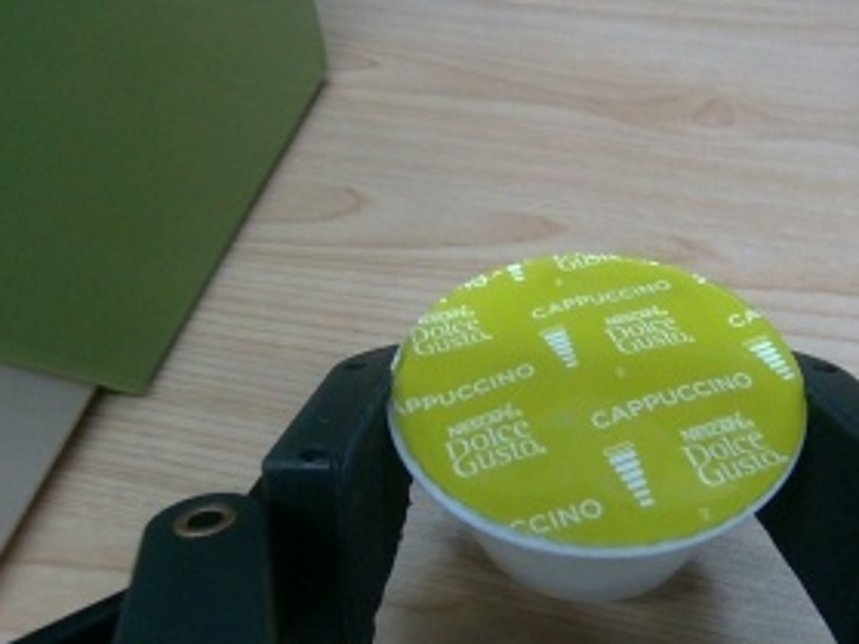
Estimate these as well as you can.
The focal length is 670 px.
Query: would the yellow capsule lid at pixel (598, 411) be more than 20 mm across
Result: Yes.
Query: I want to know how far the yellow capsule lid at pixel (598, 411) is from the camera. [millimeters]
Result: 75 mm.
